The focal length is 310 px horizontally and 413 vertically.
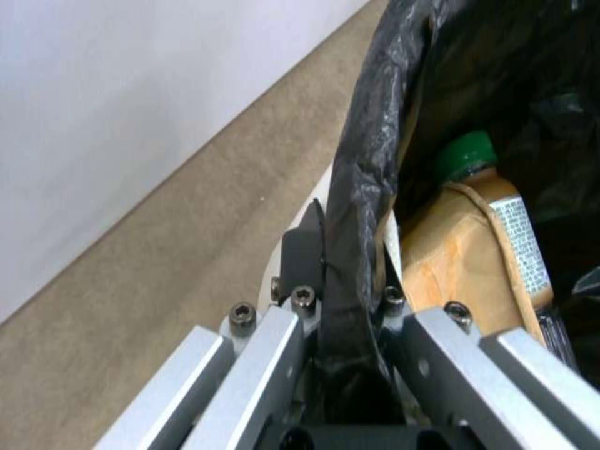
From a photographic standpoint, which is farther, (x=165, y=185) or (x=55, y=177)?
(x=165, y=185)

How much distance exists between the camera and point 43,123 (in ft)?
0.873

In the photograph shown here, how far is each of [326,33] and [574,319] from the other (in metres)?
0.635

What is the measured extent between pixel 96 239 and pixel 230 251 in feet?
0.630

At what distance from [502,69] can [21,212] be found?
418 mm

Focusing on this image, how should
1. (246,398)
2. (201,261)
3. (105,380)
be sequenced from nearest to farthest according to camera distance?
(246,398) < (105,380) < (201,261)

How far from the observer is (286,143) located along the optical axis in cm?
60.7

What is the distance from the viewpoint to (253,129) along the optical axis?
59.8cm

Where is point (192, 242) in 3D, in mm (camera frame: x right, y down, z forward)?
(-173, 21, 489)

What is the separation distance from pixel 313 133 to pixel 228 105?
189 mm

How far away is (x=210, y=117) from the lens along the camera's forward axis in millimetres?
499

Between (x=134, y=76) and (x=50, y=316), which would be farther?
(x=50, y=316)

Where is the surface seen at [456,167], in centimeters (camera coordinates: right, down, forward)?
(10.4, -2.9, 20.2)

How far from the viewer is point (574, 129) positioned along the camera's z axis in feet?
0.598

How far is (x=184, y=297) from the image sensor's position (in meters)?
0.456

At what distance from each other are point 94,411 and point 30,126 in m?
0.268

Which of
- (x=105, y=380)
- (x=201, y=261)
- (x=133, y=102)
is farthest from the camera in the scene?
(x=201, y=261)

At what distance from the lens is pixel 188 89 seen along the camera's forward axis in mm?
403

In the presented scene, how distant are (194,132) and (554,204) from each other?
0.451 m

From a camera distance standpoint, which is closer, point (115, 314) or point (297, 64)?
point (115, 314)

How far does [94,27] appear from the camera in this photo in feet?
0.837

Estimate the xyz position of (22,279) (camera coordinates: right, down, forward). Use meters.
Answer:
(-0.333, 0.049, 0.362)

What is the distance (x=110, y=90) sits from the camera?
0.993 feet
